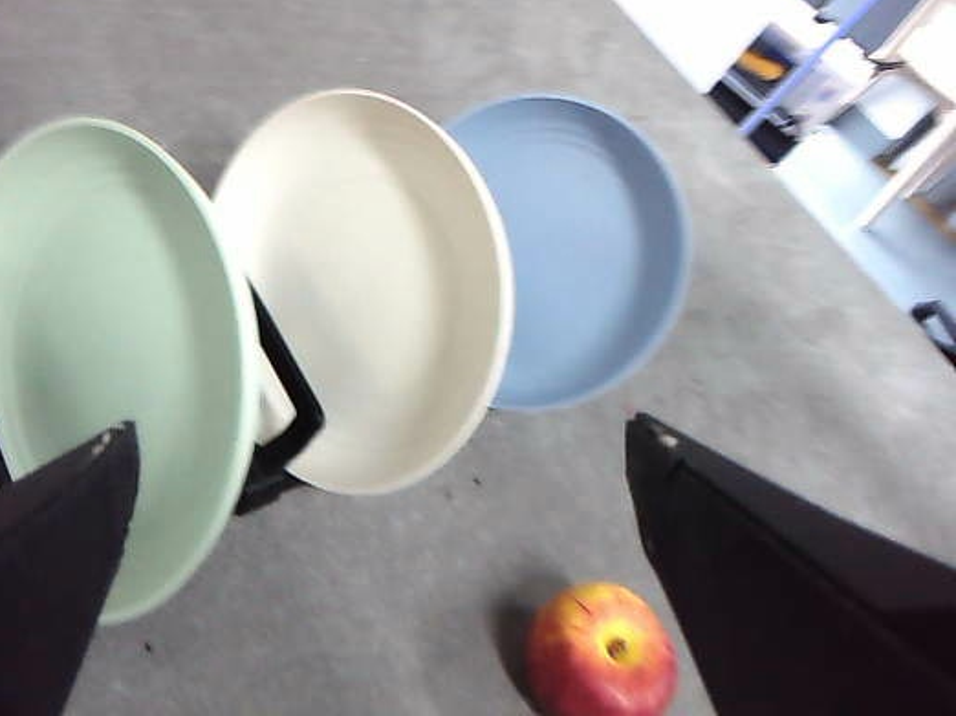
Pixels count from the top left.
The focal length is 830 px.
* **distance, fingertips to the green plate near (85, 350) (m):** 0.267
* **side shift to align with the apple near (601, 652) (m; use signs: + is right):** 0.107
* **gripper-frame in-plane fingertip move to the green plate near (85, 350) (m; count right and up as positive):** [-0.131, -0.086]
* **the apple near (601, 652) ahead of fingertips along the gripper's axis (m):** 0.205
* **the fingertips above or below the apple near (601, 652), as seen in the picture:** above
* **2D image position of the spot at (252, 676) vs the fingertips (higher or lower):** lower
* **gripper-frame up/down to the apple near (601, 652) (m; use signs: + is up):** -0.245
